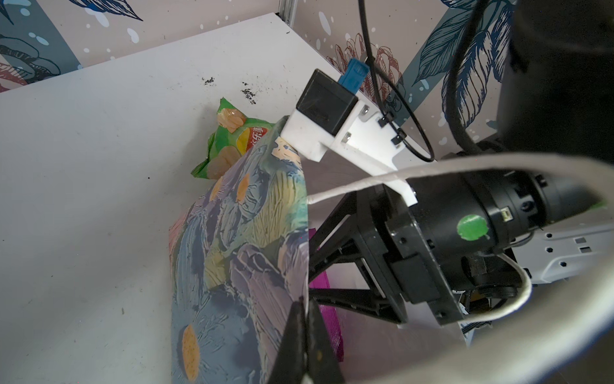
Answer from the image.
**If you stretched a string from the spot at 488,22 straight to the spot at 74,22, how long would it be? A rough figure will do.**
78 centimeters

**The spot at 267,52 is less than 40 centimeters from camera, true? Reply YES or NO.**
NO

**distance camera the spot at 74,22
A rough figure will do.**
38 centimeters

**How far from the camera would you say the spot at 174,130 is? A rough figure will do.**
42 centimeters

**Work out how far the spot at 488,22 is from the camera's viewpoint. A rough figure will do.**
42 centimeters

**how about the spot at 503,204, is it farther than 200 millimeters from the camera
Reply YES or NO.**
NO

